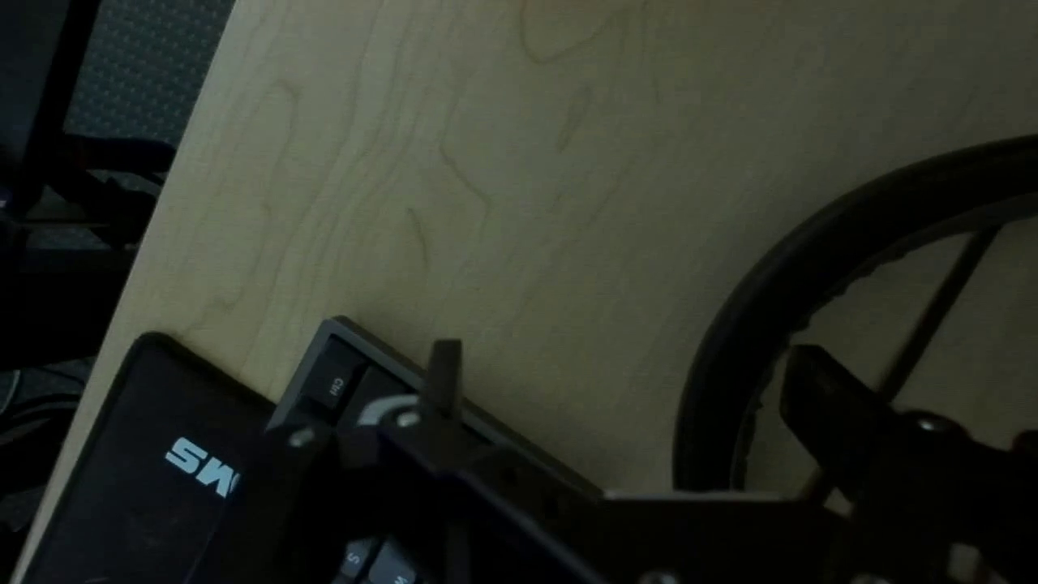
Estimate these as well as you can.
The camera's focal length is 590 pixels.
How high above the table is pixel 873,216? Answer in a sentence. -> Pixel 873,216 is 4.1 cm above the table.
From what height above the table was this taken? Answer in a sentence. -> The camera is 22.9 cm above the table.
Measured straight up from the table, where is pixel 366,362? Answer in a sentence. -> Measured up from the table, pixel 366,362 is at 2.3 cm.
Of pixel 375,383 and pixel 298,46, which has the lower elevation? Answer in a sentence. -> Of pixel 375,383 and pixel 298,46, pixel 298,46 is lower.
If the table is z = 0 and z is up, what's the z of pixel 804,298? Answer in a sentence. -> Relative to the table, the height of pixel 804,298 is 4.2 cm.
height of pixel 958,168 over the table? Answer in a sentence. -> Relative to the table, the height of pixel 958,168 is 4.1 cm.
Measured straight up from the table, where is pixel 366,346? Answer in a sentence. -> Pixel 366,346 is 1.9 cm above the table.
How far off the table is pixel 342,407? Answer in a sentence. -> Pixel 342,407 is 2.8 cm above the table.
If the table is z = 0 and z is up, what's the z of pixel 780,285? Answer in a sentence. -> Measured up from the table, pixel 780,285 is at 4.3 cm.
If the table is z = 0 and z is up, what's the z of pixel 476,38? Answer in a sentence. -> Pixel 476,38 is 0.0 cm above the table.
